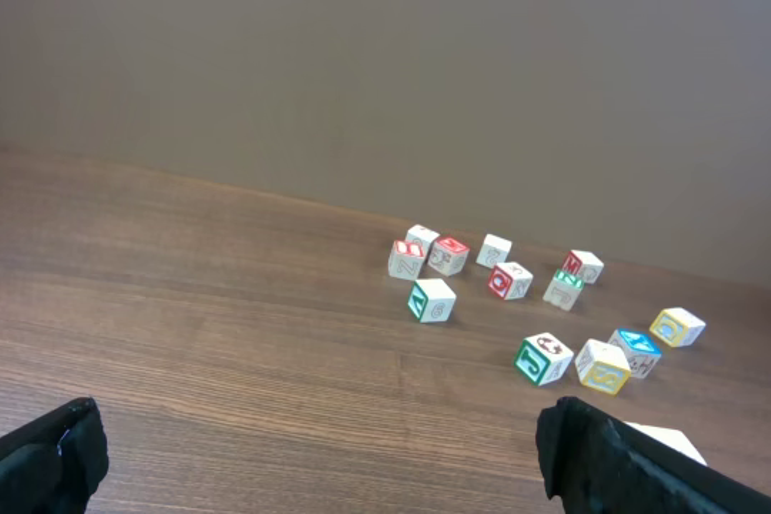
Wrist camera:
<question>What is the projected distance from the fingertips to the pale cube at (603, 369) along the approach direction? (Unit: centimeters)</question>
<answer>23.5</answer>
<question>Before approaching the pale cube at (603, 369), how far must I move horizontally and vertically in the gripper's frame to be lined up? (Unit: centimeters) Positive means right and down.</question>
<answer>22.8, 18.1</answer>
